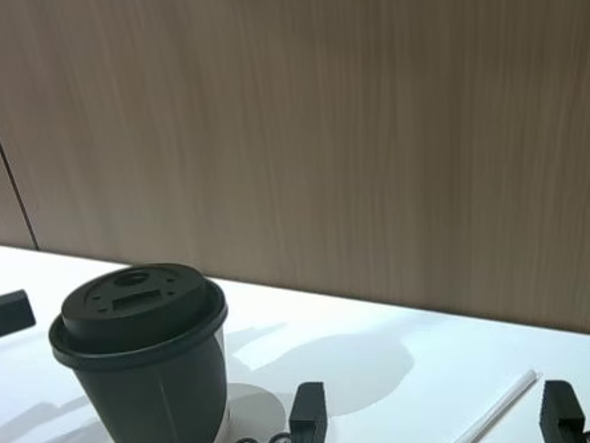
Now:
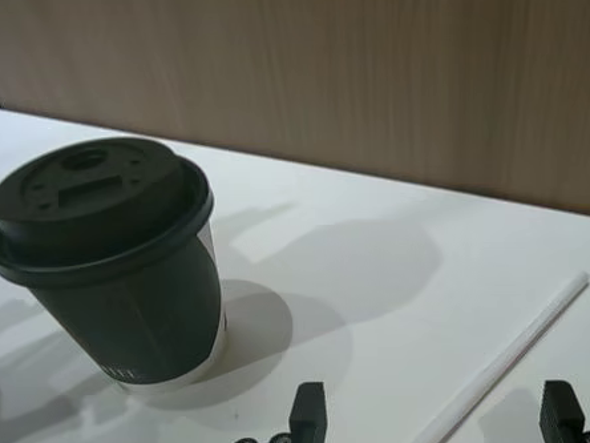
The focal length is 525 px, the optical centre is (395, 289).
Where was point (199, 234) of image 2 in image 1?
[216, 334]
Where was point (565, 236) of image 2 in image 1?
[517, 343]
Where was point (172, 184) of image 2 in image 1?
[197, 296]
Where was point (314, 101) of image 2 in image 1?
[307, 239]
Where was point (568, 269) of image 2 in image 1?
[519, 369]
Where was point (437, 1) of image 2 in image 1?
[402, 165]
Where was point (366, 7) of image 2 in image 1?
[348, 169]
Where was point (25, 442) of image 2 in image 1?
out of view
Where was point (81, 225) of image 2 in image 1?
[131, 322]
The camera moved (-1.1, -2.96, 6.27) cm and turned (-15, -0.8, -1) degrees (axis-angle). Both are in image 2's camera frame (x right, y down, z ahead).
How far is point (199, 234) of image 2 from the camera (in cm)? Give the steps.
Match in image 1: (216, 334)
Lens distortion: small
Without the rotation = (216, 334) rotated by (15, 0.8, 1) degrees = (222, 192)
Disparity in y = 192 − 234 = -42 px
Pixels from centre = 192 − 289 = -97 px
Depth = (focal length × move down − pixels from centre × move ahead) ÷ disparity = (525 × (-2.96) − (-97) × 6.27) ÷ (-42) = (-1554 − (-608.19)) ÷ (-42) = -945.81 ÷ (-42) = 22.5 cm
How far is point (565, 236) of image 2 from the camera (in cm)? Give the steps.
Match in image 1: (517, 343)
Lens distortion: small
Without the rotation = (517, 343) rotated by (15, 0.8, 1) degrees = (526, 207)
Disparity in x = 526 − 565 = -39 px
Pixels from centre = 526 − 395 = 131 px
Depth = (focal length × move right − pixels from centre × move ahead) ÷ disparity = (525 × (-1.1) − 131 × 6.27) ÷ (-39) = (-577.5 − 821.37) ÷ (-39) = -1398.87 ÷ (-39) = 35.9 cm
